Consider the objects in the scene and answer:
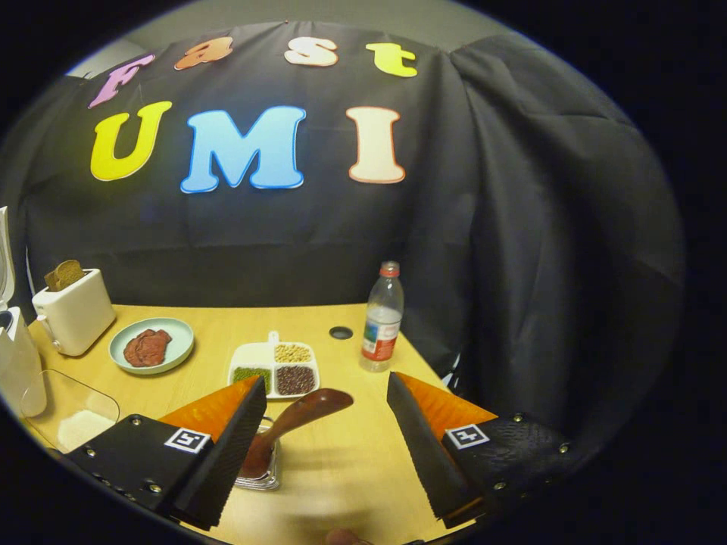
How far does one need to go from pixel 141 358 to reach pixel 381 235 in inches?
27.88

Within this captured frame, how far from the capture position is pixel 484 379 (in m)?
0.566

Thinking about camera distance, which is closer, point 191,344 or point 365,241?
point 191,344

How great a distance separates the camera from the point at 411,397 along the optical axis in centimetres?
10.9

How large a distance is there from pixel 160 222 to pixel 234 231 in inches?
9.80

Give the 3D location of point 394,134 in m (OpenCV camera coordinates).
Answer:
(0.116, -0.489, 0.646)

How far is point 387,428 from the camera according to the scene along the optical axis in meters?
0.278

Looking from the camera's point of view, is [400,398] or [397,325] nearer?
[400,398]

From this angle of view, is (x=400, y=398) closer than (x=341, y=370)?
Yes

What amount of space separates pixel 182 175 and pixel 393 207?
0.641m

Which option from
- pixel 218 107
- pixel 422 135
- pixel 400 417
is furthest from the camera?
pixel 422 135

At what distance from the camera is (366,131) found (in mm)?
622

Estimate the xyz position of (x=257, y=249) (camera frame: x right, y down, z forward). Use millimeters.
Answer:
(-294, -75, 627)

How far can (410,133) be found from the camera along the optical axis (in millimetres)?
658

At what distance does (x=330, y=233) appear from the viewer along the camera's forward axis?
67.6 cm

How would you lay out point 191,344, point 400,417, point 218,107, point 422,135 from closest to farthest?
1. point 400,417
2. point 191,344
3. point 218,107
4. point 422,135

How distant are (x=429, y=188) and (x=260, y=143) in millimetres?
518

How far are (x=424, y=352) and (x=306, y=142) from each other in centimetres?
80.6

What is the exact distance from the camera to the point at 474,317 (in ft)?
2.172

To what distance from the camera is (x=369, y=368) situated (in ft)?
1.339

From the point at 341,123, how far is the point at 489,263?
2.036 feet

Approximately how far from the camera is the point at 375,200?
2.262 feet

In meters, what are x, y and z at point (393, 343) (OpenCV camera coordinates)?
(0.054, 0.136, 0.397)
